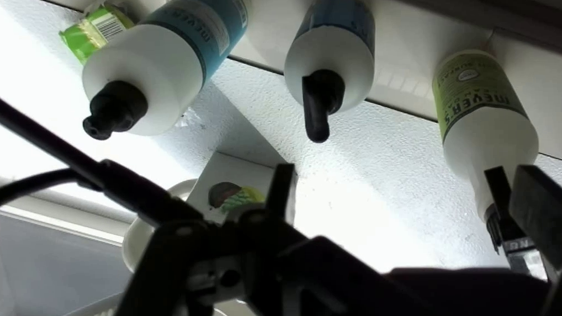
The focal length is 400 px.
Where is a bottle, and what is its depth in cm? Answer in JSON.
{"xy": [147, 72], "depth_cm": 24.1}
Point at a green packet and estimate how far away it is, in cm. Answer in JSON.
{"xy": [105, 22], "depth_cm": 39.0}
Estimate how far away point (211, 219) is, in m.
0.417
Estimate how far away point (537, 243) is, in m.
0.140
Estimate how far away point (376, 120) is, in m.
0.443
